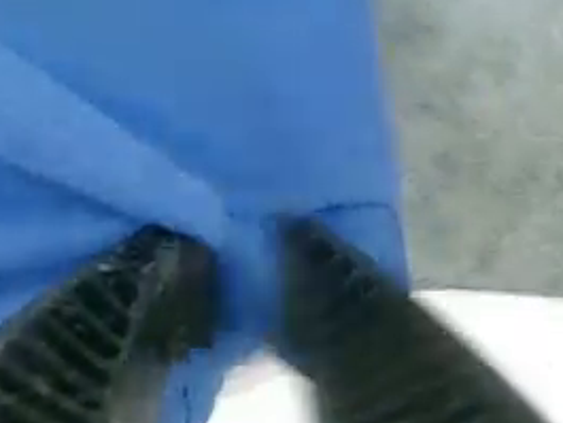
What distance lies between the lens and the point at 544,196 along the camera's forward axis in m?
0.189

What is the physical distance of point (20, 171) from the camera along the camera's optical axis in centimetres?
14.9

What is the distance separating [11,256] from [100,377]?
0.052 metres

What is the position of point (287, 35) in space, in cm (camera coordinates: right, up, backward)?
(0.1, 2.9, -15.9)

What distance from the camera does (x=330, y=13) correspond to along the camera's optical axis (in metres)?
0.160

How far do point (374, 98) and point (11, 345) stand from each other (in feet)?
0.264

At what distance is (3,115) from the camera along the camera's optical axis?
0.471 feet

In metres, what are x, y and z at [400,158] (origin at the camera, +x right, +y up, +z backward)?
(0.022, 0.010, -0.181)

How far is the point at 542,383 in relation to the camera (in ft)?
0.647

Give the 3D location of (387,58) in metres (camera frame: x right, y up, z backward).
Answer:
(0.020, 0.028, -0.175)

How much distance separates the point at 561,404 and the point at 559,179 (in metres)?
0.046

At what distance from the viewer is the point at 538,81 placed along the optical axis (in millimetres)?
182

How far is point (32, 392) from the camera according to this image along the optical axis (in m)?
0.099

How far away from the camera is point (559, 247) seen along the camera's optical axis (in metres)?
0.193

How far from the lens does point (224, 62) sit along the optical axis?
6.21 inches

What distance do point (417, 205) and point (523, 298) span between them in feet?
0.096
